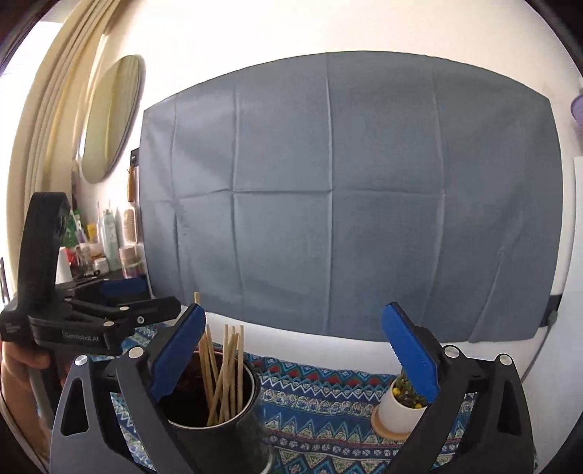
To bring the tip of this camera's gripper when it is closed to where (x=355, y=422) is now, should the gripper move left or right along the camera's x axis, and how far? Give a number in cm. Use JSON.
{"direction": "right", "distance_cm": 9.3}

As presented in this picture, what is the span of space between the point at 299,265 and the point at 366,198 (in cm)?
18.0

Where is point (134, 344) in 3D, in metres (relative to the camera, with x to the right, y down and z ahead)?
(-0.354, 0.231, 0.379)

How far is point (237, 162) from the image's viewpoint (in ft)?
1.45

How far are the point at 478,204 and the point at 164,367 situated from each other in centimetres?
47.5

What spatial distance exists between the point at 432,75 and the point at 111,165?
39.26 inches

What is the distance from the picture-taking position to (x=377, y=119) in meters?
0.34

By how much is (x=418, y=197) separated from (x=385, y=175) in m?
0.07

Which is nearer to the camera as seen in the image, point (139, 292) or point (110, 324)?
point (110, 324)

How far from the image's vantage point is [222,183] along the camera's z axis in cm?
46.2

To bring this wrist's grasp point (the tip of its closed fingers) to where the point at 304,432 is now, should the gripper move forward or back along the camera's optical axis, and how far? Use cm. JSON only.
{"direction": "forward", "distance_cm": 10.1}

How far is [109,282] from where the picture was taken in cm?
18.1

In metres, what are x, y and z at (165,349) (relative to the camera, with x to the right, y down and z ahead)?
(-0.048, 0.041, 0.069)

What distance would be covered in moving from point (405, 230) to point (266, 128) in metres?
0.33

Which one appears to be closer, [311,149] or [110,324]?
[110,324]

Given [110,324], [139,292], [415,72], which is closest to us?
[110,324]

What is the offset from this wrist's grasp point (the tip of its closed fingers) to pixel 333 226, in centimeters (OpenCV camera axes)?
(7.7, -6.6, 27.3)

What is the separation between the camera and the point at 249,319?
515 millimetres

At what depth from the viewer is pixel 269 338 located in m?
0.49

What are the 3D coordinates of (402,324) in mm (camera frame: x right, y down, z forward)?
(51, 37, 88)

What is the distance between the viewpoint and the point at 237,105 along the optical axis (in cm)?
41.7

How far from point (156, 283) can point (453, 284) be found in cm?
79.8

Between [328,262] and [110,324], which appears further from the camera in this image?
[328,262]

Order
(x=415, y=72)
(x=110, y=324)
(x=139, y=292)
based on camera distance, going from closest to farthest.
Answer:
(x=110, y=324)
(x=139, y=292)
(x=415, y=72)

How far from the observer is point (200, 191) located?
486 millimetres

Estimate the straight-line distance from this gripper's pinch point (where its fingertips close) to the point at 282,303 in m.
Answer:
0.36

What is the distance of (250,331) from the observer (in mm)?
514
